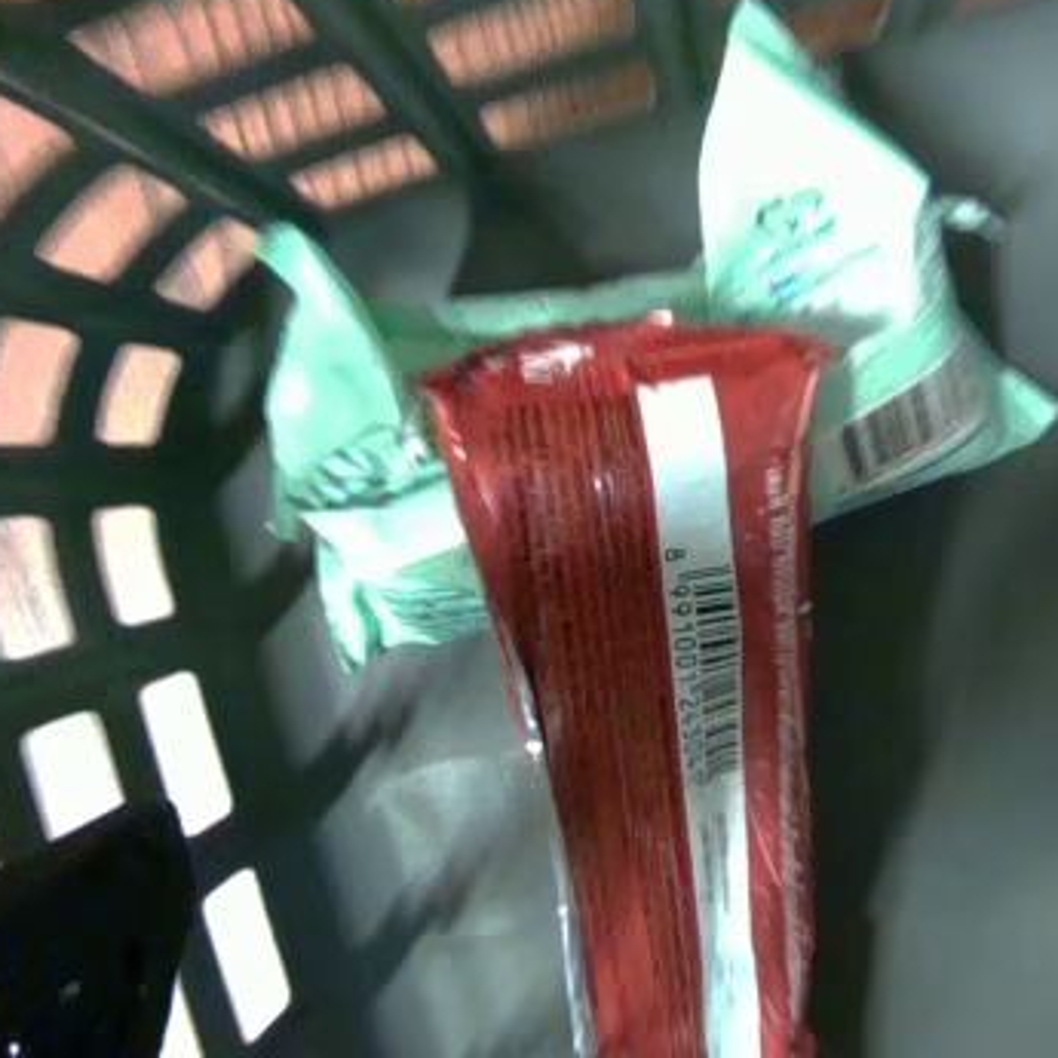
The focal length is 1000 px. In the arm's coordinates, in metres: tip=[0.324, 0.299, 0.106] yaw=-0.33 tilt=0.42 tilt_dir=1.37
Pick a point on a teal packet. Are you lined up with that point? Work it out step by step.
Teal packet: pixel (820, 262)
Going straight down, the gripper lands at: (660, 765)
Error right in the image: about 0.020 m
Error up in the image: about 0.066 m
Image right, in the arm's axes = (cos(yaw), sin(yaw)) = (cos(-0.33), sin(-0.33)) = (0.946, -0.324)
Image up, in the arm's axes = (-sin(yaw), cos(yaw)) = (0.324, 0.946)
Move = error right * image right + error up * image up = 0.020 * (0.946, -0.324) + 0.066 * (0.324, 0.946) = (0.040, 0.056) m
New position = tip + move = (0.324, 0.299) + (0.040, 0.056) = (0.364, 0.355) m
Distance to move = sqrt(0.040^2 + 0.056^2) = 0.069 m
Lined up (within 0.02 m)? 0.069 >= 0.02, so no
